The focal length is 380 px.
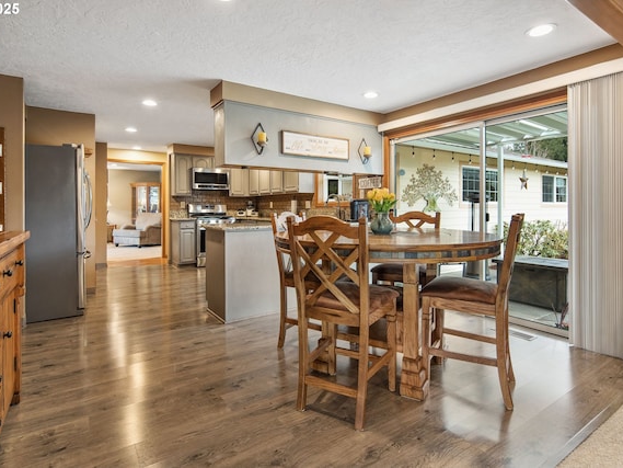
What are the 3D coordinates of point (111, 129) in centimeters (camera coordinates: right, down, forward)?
(-309, -161, 591)

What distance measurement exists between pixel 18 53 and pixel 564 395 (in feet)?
15.1

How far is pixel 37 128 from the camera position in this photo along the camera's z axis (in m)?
4.68

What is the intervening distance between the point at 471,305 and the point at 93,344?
2913 millimetres

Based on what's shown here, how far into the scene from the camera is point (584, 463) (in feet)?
5.28

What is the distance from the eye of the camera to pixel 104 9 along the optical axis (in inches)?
94.3

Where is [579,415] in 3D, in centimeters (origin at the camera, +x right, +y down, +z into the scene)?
(142, 96, 197)

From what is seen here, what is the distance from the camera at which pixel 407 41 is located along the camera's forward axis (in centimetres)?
279

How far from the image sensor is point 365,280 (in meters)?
1.89

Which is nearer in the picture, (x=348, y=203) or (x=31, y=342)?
(x=31, y=342)

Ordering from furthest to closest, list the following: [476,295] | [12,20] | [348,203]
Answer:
[348,203] > [12,20] > [476,295]

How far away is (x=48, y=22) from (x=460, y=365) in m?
3.65

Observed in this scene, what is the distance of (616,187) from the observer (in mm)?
2753

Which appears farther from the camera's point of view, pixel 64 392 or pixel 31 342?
pixel 31 342

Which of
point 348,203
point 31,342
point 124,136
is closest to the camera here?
point 31,342

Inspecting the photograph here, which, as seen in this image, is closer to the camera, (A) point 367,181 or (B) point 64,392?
(B) point 64,392

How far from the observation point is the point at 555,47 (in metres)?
2.87

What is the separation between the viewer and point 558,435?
1800 millimetres

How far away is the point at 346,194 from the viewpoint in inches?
214

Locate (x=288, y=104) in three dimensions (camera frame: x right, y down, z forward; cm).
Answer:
(-25, -141, 412)

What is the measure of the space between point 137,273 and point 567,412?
20.8ft

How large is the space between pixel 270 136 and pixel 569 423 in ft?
11.2

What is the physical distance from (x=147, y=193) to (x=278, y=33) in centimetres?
1142
